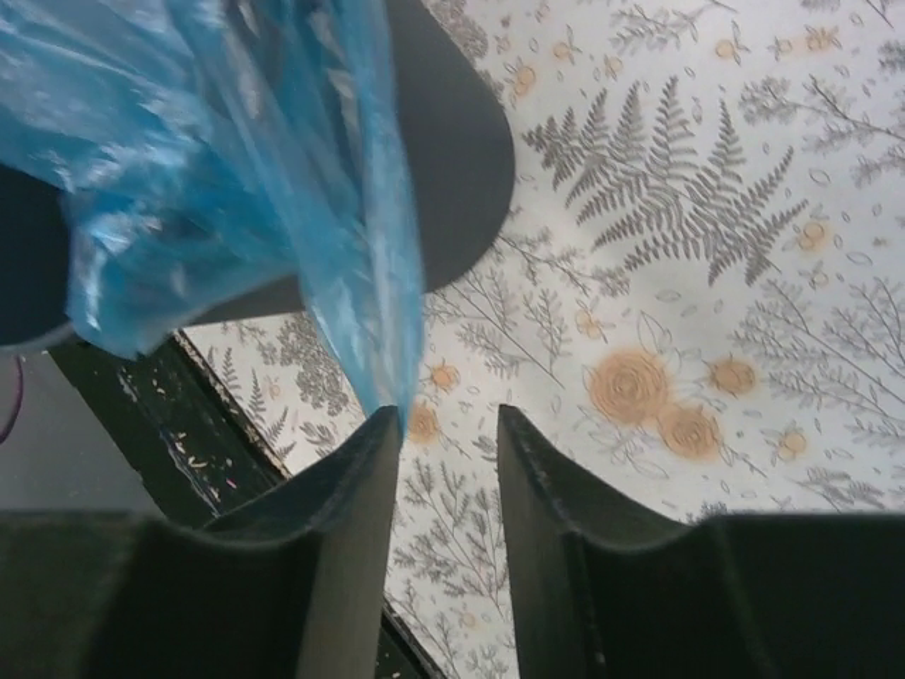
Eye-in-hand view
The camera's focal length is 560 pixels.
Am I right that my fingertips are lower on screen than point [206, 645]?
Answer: No.
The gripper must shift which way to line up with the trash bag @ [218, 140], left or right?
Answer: Should be left.
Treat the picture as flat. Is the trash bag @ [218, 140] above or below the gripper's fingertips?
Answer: The trash bag @ [218, 140] appears above the gripper's fingertips in the picture.
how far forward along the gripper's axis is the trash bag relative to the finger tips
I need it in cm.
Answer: The trash bag is 2.6 cm ahead.
